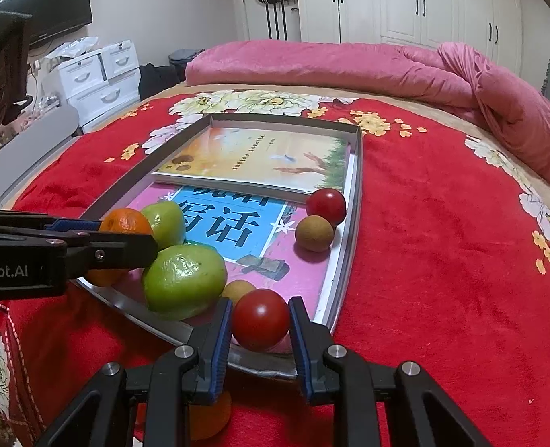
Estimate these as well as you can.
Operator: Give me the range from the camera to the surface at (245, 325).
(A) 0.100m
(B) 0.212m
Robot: A
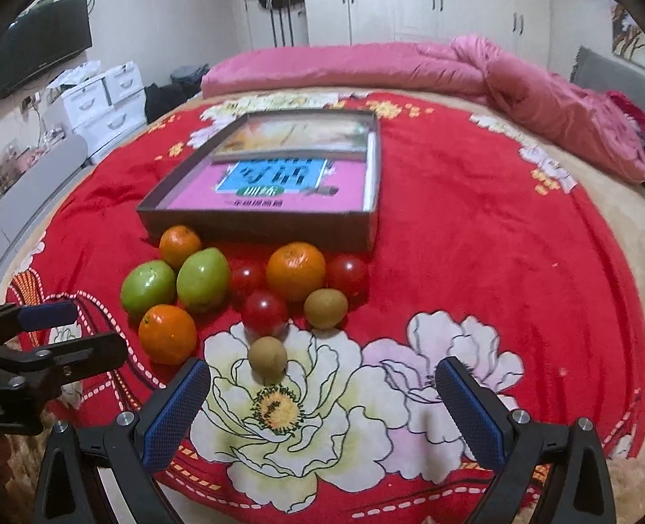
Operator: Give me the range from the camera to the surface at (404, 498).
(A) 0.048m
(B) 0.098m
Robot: B
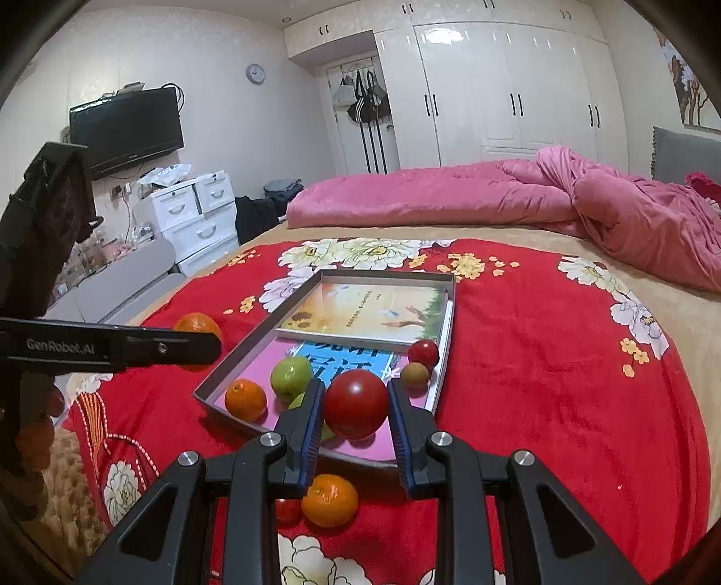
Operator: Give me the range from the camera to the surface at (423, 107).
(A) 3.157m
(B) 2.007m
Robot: B
